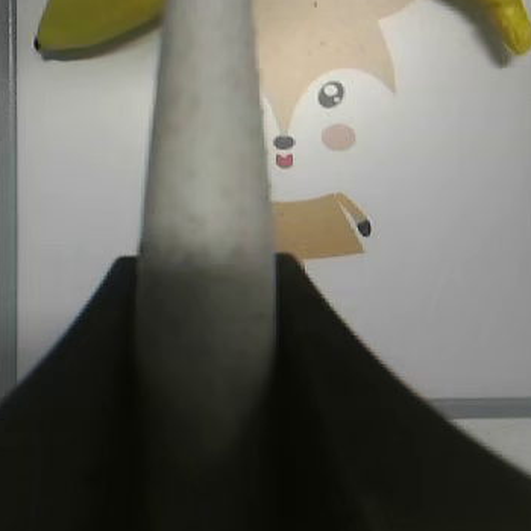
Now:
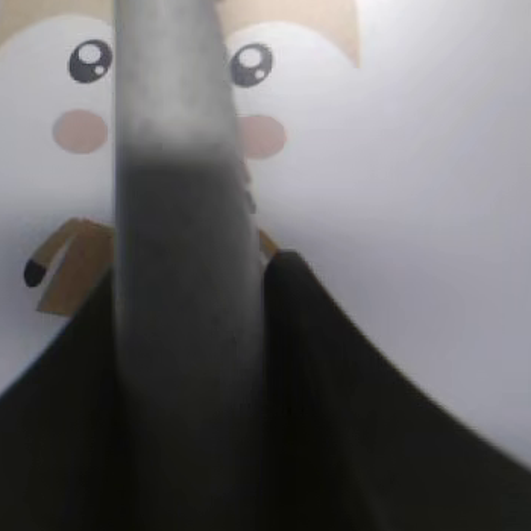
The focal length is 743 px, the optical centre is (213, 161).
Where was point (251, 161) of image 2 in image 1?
[333, 153]
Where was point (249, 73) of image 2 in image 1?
[330, 99]
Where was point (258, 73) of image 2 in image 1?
[336, 99]
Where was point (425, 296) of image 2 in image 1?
[444, 231]
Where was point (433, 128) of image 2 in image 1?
[440, 127]
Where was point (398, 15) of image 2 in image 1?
[415, 63]
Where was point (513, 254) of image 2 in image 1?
[494, 201]
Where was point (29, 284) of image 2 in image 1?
hidden
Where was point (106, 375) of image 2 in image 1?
on the gripper
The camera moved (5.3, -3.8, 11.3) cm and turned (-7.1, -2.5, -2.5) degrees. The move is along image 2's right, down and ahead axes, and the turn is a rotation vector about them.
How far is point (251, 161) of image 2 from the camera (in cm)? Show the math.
Match in image 1: (333, 153)
Lens distortion: small
Corrected for the turn = (333, 153) rotated by (7.1, 2.5, 2.5) degrees = (370, 66)
Parallax in x = 370 - 251 = 119 px
Pixels from centre = 370 - 213 = 157 px
Depth = (focal length * move right - pixels from centre * move ahead) / parallax = (743 * 5.3 - 157 * 11.3) / 119 = (3937.9 - 1774.1) / 119 = 2163.8 / 119 = 18.2 cm
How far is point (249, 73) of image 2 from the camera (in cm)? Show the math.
Match in image 1: (330, 99)
Lens distortion: small
Corrected for the turn = (330, 99) rotated by (7.1, 2.5, 2.5) degrees = (371, 10)
Parallax in x = 371 - 249 = 122 px
Pixels from centre = 371 - 213 = 158 px
Depth = (focal length * move right - pixels from centre * move ahead) / parallax = (743 * 5.3 - 158 * 11.3) / 122 = (3937.9 - 1785.4) / 122 = 2152.5 / 122 = 17.6 cm
